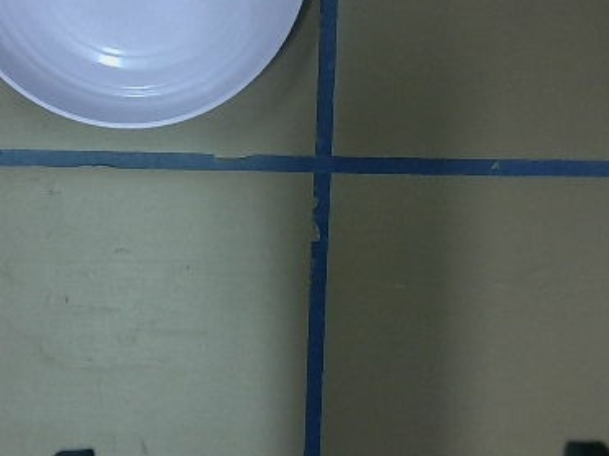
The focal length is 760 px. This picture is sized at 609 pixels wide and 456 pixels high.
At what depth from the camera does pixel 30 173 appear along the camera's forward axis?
442mm

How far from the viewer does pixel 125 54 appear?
426 mm

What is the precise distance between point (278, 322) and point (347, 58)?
0.540 feet

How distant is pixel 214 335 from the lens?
46.9cm

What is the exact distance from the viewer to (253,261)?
461 mm

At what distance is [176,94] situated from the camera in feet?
1.394

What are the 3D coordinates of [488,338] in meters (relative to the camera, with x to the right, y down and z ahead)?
(0.113, 0.068, 0.480)

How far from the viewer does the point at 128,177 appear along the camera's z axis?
1.464 ft

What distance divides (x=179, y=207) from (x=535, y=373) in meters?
0.244

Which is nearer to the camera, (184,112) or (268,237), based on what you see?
(184,112)

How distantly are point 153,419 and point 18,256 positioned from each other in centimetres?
13.1

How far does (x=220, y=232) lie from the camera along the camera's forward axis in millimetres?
456

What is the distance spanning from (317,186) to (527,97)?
0.133 m

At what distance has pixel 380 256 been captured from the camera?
1.525 feet

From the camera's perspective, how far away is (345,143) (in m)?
0.449

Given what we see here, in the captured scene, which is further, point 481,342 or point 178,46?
point 481,342

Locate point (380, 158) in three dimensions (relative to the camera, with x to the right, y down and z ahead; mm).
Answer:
(45, -41, 452)

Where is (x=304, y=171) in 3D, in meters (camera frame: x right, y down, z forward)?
(0.000, -0.034, 0.451)

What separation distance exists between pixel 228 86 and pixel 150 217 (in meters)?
0.094

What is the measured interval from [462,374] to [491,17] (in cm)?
21.8
